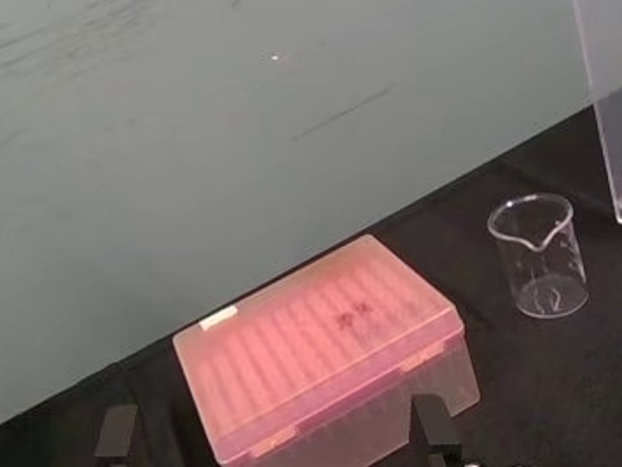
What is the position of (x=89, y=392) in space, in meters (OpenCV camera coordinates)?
(-0.148, 0.105, 0.463)

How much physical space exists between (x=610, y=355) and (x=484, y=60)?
488mm

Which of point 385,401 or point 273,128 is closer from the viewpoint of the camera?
point 385,401

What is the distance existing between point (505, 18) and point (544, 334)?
1.580 feet

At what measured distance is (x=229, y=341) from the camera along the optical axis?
35.2 cm

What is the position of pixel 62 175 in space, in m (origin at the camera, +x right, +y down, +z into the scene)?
(-0.227, -0.052, 0.614)

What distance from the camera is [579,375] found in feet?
1.032

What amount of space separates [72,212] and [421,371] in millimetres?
432

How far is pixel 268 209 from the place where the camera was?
707mm

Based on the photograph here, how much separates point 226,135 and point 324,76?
0.370ft

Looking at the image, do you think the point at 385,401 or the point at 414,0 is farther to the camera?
the point at 414,0

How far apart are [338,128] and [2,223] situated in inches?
13.16

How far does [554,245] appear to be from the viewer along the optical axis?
0.326m

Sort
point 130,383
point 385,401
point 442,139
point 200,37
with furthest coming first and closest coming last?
1. point 442,139
2. point 200,37
3. point 130,383
4. point 385,401

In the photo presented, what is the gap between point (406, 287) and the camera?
12.58 inches

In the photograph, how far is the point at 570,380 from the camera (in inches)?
12.37

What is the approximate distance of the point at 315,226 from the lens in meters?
0.736

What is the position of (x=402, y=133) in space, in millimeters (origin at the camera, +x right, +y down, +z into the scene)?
(95, -105, 730)

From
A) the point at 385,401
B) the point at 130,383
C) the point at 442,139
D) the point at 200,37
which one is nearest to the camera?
the point at 385,401

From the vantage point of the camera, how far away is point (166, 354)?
0.467 m

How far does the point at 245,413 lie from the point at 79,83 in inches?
15.67

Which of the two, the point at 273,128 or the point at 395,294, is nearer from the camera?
the point at 395,294

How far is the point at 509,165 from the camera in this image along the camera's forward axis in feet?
1.560
